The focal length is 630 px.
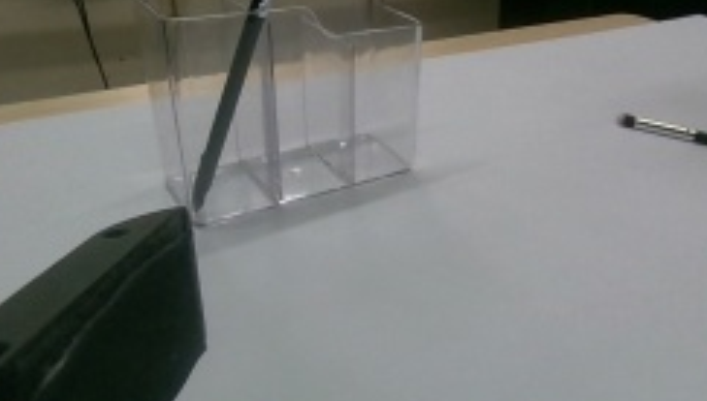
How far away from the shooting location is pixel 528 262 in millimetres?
285

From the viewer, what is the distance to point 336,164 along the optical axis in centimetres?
33.3

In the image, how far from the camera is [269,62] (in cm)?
28.7

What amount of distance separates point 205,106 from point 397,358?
0.138m

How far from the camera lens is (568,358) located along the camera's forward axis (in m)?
0.233

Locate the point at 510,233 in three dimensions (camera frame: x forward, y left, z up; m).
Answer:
(0.306, -0.078, -0.017)

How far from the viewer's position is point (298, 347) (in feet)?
0.801

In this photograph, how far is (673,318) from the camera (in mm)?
250

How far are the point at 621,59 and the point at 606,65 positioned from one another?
0.023m

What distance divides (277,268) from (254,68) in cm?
8.9

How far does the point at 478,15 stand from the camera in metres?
1.993

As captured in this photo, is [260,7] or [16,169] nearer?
[260,7]

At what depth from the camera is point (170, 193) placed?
0.343m

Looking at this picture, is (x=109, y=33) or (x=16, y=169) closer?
(x=16, y=169)

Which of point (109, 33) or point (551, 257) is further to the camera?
point (109, 33)

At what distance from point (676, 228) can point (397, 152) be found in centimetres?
15.3

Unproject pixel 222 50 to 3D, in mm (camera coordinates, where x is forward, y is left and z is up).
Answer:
(276, 54, 64)
